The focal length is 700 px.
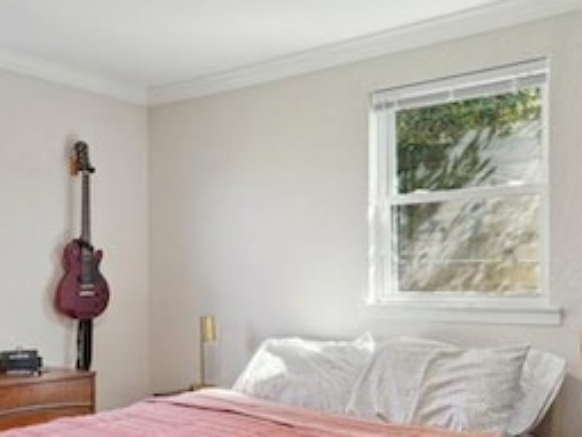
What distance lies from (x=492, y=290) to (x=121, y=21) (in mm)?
2157

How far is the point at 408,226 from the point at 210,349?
1481 mm

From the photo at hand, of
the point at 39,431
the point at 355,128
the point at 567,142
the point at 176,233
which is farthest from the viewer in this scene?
the point at 176,233

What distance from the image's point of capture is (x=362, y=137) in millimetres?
3676

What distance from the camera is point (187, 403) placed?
3.04 metres

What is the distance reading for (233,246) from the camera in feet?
13.6

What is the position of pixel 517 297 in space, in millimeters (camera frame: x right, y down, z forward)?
(1014, 359, 3155)

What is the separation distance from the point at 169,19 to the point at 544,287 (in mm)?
2109

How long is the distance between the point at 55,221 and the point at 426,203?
2.11 m

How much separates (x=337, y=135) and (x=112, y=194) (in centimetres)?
153

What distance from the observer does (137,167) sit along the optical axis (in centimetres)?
458

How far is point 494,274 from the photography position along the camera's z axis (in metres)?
3.27

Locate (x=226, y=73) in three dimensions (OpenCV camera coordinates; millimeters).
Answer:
(-384, -839, 4224)

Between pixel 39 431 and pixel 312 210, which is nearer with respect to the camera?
pixel 39 431

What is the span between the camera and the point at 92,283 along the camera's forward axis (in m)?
4.06

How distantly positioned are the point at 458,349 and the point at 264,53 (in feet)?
6.26

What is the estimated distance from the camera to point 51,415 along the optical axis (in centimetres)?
356

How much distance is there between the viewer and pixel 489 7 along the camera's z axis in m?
3.25

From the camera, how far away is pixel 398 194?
361 centimetres

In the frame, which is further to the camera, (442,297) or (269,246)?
(269,246)

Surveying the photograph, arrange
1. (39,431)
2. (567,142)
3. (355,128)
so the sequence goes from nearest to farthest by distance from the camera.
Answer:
(39,431), (567,142), (355,128)

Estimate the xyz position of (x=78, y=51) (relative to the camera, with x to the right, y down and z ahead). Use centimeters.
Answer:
(-115, -89, 387)
